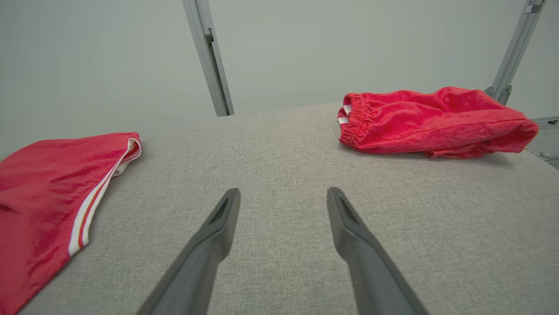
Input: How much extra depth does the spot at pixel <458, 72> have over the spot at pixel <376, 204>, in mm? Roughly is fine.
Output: Approx. 509mm
